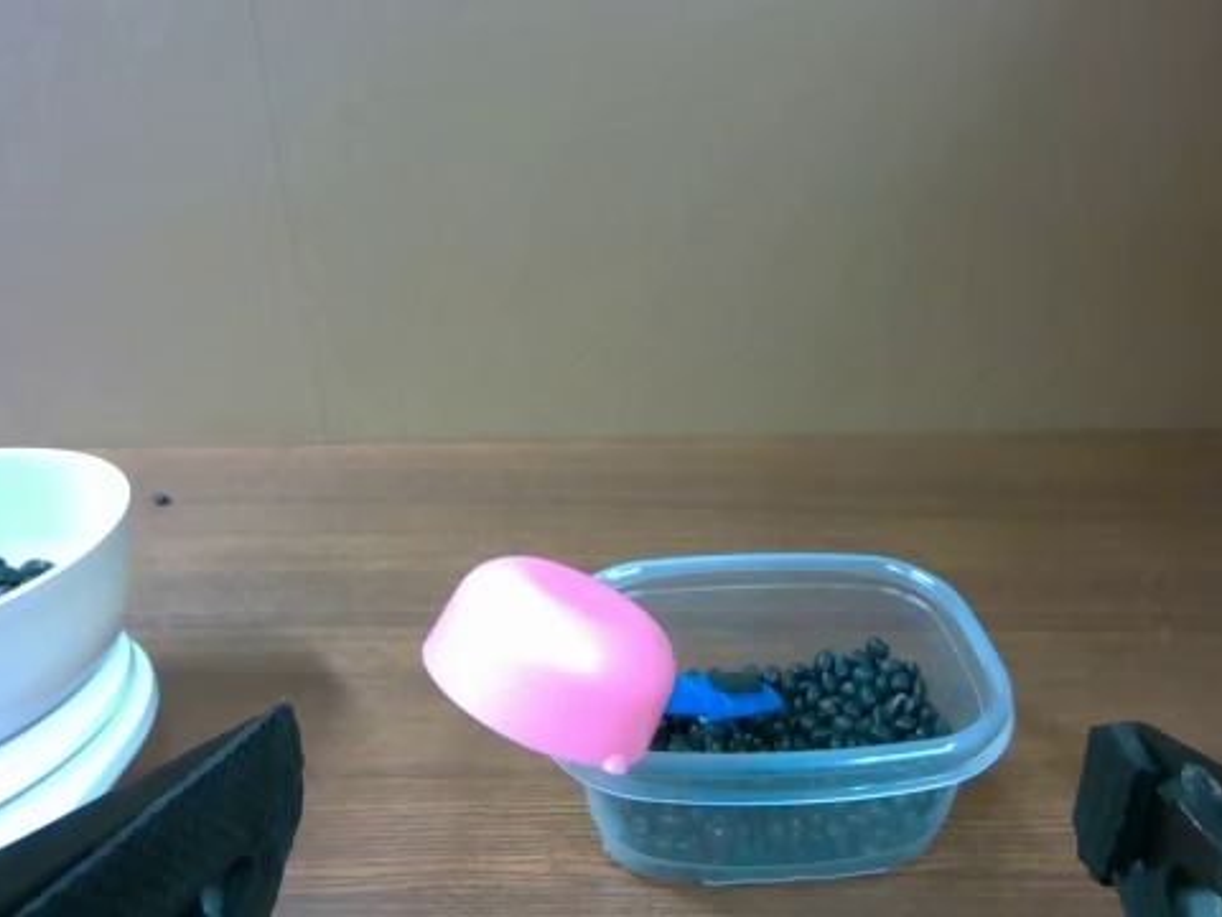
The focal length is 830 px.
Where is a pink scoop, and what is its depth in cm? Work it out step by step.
Position in the image: (546, 650)
Edge pixels: (446, 606), (660, 713)
Span in pixels = √((660 − 446)² + (713 − 606)²) = 239 px
True span ≈ 6.7 cm
Depth = focal length × true span / span in pixels = 830 × 6.7 / 239 = 23.3 cm
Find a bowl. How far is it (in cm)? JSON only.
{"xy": [14, 505], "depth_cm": 36.8}
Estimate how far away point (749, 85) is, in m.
0.539
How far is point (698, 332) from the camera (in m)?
0.609
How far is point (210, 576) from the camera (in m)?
0.462
